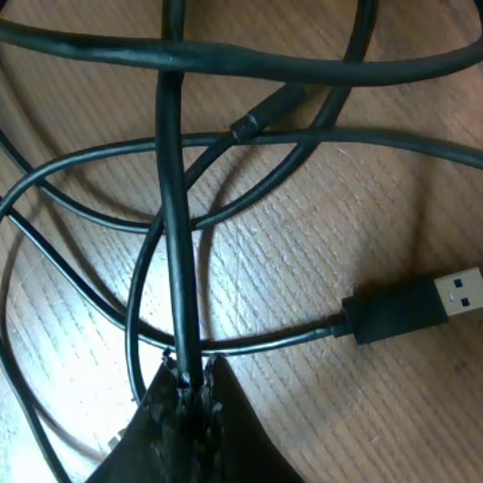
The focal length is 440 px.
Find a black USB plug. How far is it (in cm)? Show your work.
Location: (411, 307)
Edge pixels: (407, 285), (418, 329)
Span in the image = sqrt((418 - 407)^2 + (329 - 285)^2) = 45 px
True span: about 1.4 cm
Distance from the camera = focal length * true span / span in the image = 440 * 1.4 / 45 = 13.7 cm
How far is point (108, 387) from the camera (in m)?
0.182
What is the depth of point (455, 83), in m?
0.130
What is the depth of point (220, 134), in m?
0.154
